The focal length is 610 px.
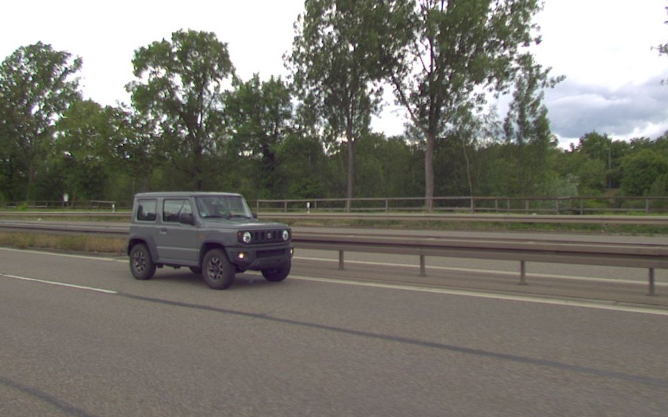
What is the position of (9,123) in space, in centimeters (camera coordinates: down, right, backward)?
(-924, -3604, -6625)

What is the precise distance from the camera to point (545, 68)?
117ft

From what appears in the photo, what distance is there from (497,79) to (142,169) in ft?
86.3

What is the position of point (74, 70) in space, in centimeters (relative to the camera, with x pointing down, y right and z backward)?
(-1554, -3003, -6912)

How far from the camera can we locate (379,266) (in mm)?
12844

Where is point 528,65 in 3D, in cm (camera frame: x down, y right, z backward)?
(-810, 1125, -3528)

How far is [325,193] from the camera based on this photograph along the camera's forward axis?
1707 inches

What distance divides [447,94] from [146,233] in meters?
26.5

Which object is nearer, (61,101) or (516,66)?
(516,66)

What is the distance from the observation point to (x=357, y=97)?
47.2m

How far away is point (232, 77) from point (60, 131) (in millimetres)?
21001

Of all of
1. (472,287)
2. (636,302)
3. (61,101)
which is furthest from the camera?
(61,101)

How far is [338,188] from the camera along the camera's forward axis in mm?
47121

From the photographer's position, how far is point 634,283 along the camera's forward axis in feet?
32.9

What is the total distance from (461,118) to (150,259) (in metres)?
24.9

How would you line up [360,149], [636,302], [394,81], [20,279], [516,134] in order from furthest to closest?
[360,149]
[516,134]
[394,81]
[20,279]
[636,302]

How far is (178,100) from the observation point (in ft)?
151

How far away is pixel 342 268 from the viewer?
12626 millimetres

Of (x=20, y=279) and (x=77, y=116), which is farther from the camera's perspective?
(x=77, y=116)

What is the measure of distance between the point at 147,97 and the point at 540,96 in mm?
28092

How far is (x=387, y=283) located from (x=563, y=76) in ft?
95.5

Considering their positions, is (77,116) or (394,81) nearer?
(394,81)

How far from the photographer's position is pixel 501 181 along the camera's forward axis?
1439 inches
